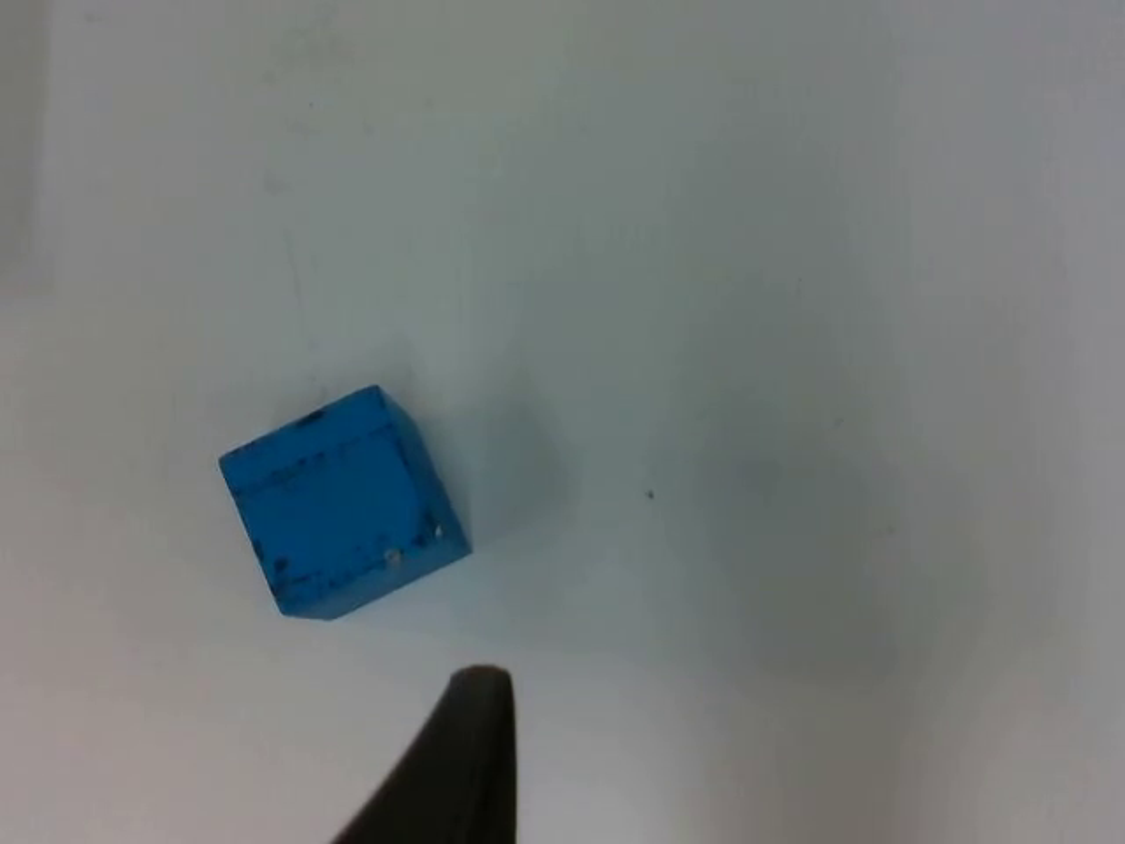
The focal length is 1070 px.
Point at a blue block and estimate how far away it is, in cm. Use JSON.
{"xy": [338, 503], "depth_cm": 30.0}
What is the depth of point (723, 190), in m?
0.363
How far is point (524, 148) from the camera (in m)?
0.372
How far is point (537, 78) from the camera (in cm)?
37.7
